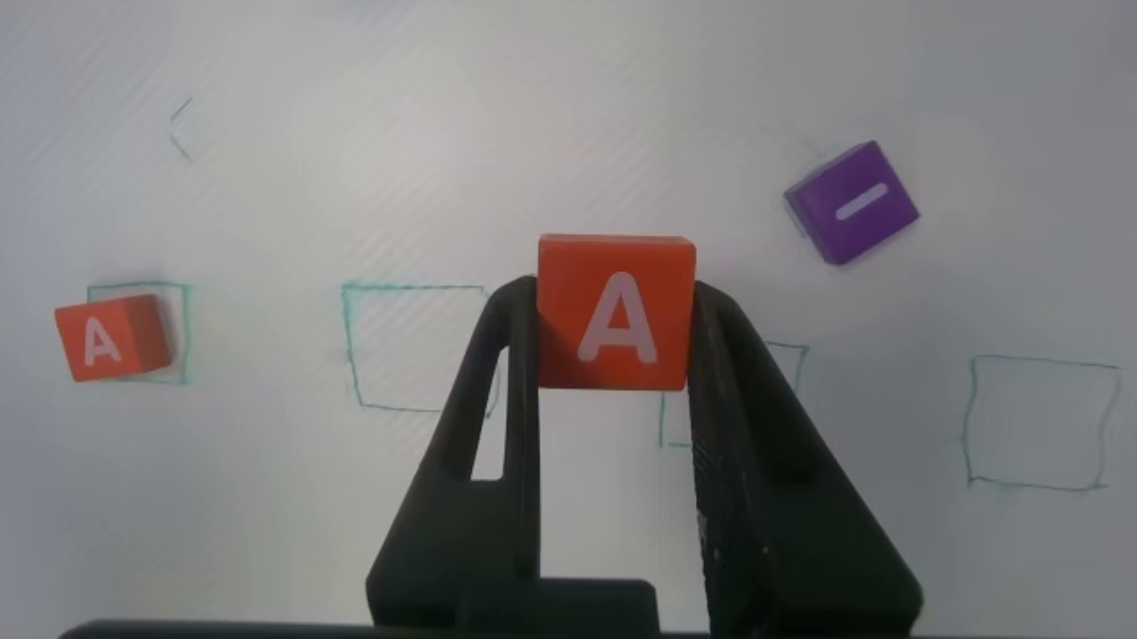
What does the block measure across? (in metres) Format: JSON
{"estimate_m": 0.030}

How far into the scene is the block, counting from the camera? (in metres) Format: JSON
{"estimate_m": 0.113}

